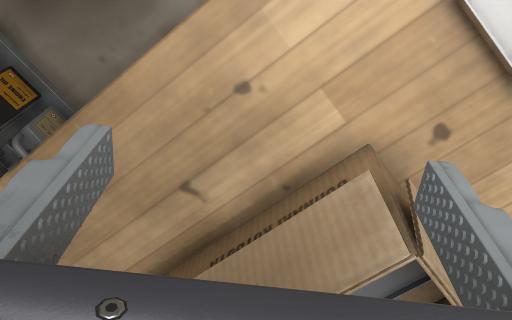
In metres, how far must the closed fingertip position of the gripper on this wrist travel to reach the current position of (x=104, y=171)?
0.057

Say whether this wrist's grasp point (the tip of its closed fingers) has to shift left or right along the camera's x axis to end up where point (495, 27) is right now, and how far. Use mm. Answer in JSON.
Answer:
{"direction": "right", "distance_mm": 188}

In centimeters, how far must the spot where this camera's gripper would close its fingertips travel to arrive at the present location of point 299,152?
26.3

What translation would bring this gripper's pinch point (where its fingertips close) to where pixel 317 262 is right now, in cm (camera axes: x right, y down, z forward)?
(3.9, 6.8, 15.0)

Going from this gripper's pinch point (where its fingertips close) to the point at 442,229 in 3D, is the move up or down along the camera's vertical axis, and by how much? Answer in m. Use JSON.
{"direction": "down", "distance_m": 0.019}

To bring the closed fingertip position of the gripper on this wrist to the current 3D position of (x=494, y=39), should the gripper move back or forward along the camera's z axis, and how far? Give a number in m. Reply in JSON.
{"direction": "forward", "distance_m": 0.188}

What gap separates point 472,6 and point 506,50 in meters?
0.057

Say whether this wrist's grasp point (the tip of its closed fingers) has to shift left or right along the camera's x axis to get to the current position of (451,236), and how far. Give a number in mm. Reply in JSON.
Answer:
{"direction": "right", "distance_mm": 54}

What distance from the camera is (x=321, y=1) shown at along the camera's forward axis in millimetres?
362

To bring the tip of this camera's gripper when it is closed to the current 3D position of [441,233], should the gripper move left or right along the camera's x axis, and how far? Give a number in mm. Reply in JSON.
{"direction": "right", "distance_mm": 54}

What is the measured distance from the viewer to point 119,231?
47.3 cm

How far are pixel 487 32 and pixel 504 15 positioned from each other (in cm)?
2.6

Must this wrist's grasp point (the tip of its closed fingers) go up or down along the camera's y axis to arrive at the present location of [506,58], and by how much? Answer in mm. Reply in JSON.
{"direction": "up", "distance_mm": 83}

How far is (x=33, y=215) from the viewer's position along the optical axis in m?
0.109

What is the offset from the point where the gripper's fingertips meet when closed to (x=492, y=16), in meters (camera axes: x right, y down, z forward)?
(0.184, -0.117, 0.196)

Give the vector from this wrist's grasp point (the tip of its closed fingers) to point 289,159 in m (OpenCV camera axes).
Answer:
(0.028, -0.003, 0.264)

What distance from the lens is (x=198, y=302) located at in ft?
0.236

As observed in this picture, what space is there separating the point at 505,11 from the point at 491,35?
27mm

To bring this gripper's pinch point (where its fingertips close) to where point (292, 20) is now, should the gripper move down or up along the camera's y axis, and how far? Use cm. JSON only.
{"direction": "up", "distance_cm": 11.6}

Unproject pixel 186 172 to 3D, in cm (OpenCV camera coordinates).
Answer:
(-6.7, 1.2, 43.8)
